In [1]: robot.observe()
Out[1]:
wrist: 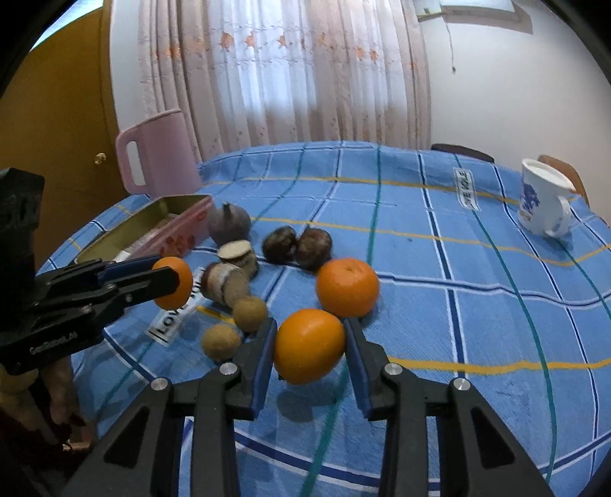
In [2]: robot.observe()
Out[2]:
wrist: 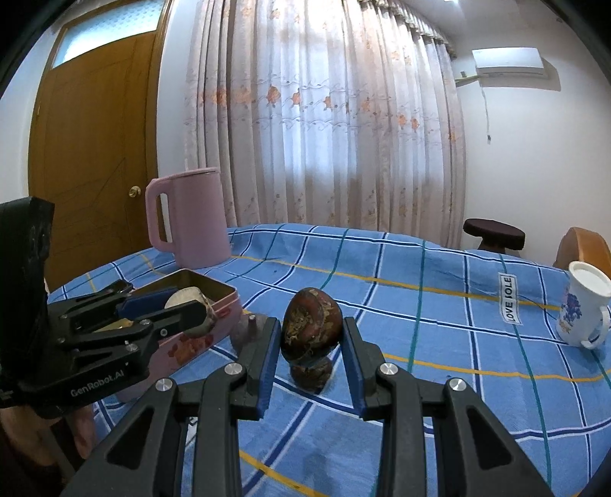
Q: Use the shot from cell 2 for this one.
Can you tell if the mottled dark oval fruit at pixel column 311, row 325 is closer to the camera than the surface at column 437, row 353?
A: Yep
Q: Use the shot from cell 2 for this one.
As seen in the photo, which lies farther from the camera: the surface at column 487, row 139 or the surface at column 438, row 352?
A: I think the surface at column 487, row 139.
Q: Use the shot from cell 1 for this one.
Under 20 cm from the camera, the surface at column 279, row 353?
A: Yep
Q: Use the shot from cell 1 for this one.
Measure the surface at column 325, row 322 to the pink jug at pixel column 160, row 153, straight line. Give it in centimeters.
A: Roughly 51.9 cm in a straight line.
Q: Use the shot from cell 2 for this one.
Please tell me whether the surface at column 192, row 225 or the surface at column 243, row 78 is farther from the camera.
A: Farther: the surface at column 243, row 78
